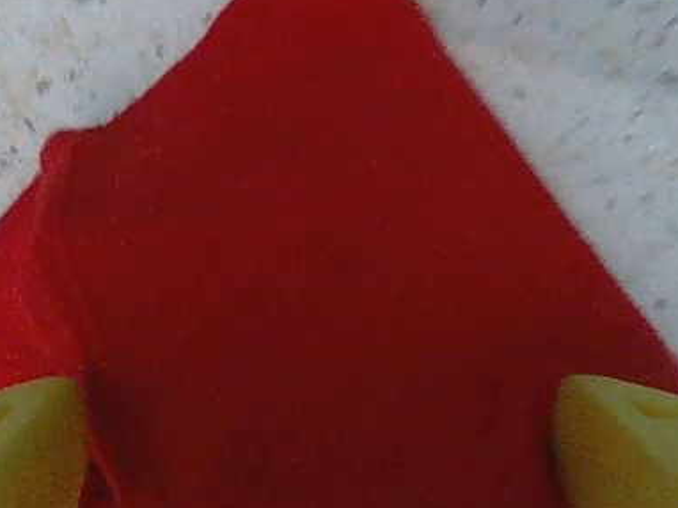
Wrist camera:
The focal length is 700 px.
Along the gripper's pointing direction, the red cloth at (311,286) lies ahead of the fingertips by 1 inch.
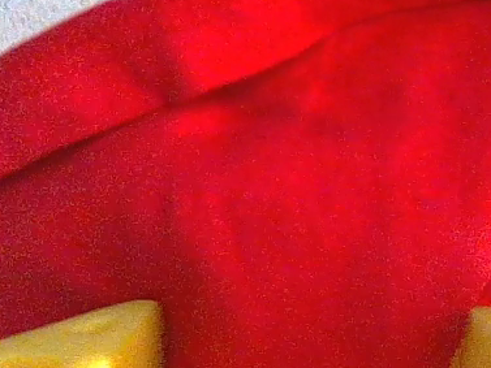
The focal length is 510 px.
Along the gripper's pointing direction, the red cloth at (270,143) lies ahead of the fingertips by 1 inch.
